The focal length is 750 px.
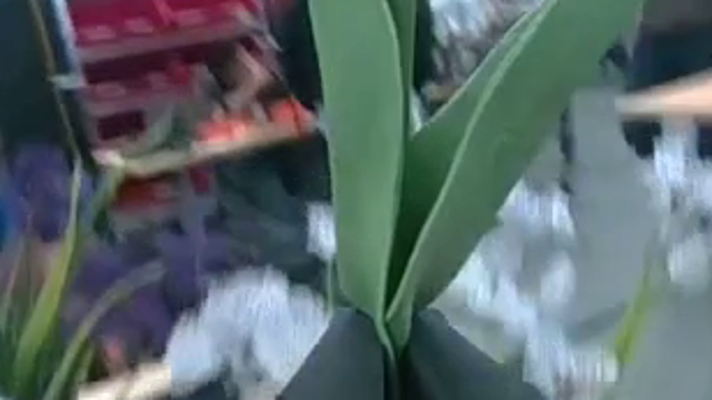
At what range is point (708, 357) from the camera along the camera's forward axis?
2.369 m

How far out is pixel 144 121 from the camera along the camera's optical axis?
3.545 metres

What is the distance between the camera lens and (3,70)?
3.734 meters

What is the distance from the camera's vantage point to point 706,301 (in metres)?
2.722

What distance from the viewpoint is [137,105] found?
12.191 ft

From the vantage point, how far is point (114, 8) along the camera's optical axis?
3666 mm

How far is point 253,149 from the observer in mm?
3567

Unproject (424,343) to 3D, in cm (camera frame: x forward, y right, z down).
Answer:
(9.2, 0.8, 1.8)

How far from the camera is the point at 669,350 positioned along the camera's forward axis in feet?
8.046

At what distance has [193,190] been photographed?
11.592ft
